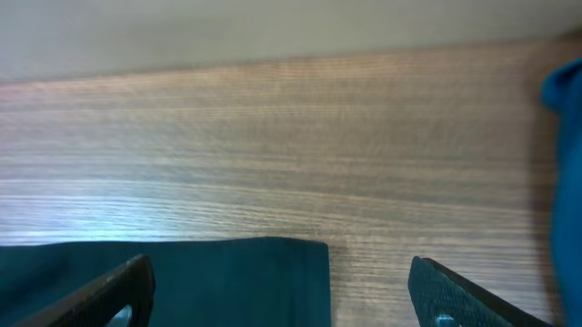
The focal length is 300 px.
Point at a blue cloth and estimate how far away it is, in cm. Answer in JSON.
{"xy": [562, 84], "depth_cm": 19.0}
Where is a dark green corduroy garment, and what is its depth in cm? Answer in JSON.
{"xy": [251, 282], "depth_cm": 18.2}
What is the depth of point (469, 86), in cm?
21.3
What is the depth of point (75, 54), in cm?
24.0
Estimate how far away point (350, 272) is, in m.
0.177
